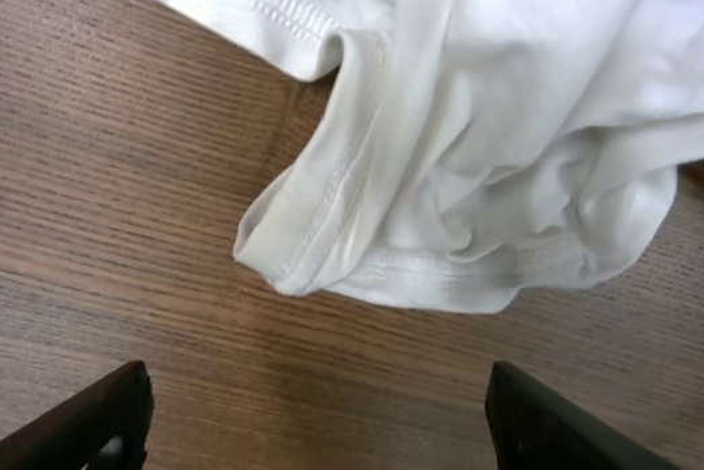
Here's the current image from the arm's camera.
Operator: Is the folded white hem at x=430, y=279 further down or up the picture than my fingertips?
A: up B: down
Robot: A
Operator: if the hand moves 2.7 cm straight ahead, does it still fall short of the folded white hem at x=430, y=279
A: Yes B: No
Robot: A
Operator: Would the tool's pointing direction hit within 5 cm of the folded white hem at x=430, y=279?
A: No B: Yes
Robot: B
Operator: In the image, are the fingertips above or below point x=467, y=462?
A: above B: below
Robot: A
